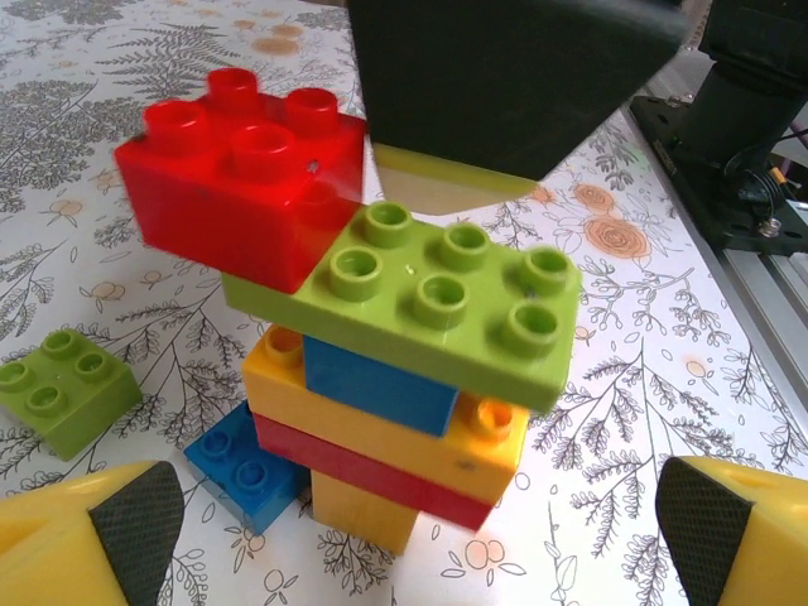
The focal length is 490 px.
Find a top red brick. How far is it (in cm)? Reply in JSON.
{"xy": [241, 183], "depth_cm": 7.5}
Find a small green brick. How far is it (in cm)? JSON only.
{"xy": [63, 385], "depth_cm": 16.1}
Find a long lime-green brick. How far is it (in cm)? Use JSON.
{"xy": [442, 297], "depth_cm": 8.4}
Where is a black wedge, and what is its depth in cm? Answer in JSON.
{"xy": [505, 76], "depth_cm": 8.3}
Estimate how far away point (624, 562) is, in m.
0.164
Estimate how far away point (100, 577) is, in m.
0.072
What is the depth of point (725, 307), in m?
0.262
